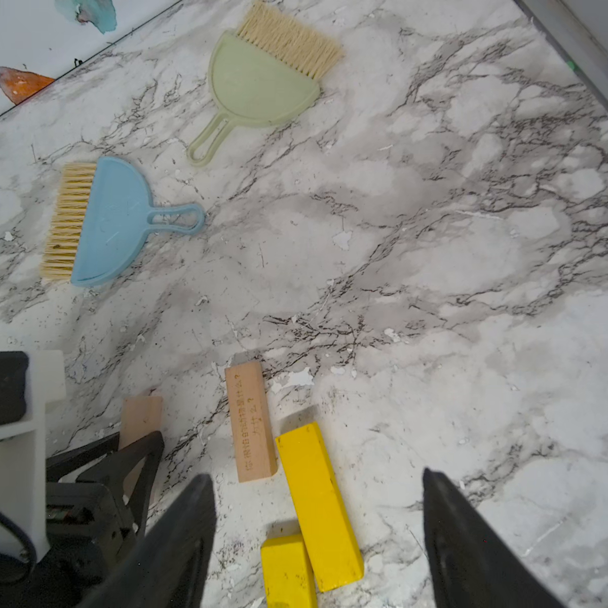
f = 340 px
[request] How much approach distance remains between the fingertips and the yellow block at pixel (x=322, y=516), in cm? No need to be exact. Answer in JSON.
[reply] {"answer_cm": 8}
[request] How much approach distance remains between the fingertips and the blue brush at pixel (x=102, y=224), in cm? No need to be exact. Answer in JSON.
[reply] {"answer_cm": 25}
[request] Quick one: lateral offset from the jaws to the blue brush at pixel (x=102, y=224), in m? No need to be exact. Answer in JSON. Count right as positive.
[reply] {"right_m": -0.20}
